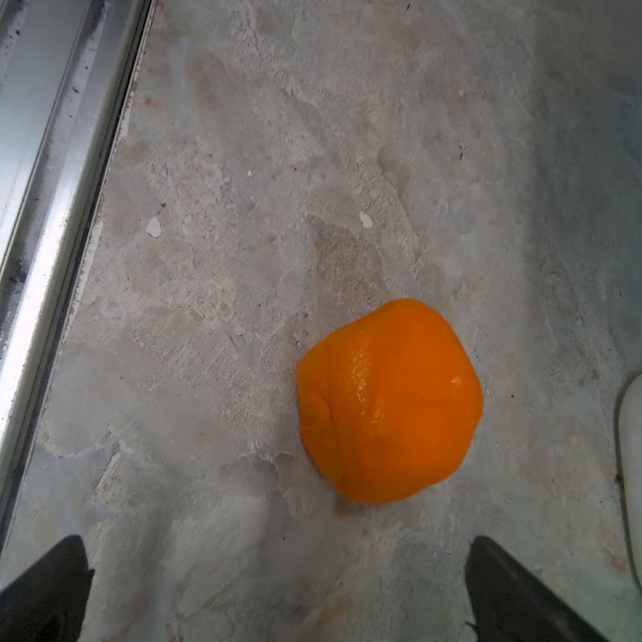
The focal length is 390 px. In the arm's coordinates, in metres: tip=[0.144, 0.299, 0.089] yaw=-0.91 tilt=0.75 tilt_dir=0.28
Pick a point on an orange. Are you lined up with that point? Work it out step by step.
Orange: pixel (388, 378)
Where the gripper would land, going straight down: (211, 498)
Gap right in the image ≈ 0.051 m
Gap up in the image ≈ 0.045 m
Image right, in the arm's axes = (cos(yaw), sin(yaw)) = (cos(-0.91), sin(-0.91)) = (0.614, -0.790)
Image up, in the arm's axes = (-sin(yaw), cos(yaw)) = (0.790, 0.614)
Move = gap right · image right + gap up · image up = 0.051 · (0.614, -0.790) + 0.045 · (0.790, 0.614) = (0.067, -0.013) m
New position = tip + move = (0.144, 0.299) + (0.067, -0.013) = (0.211, 0.286) m
Distance to move = √(0.067² + (-0.013)²) = 0.068 m
Lined up (within 0.02 m)? 0.068 ≥ 0.02, so no
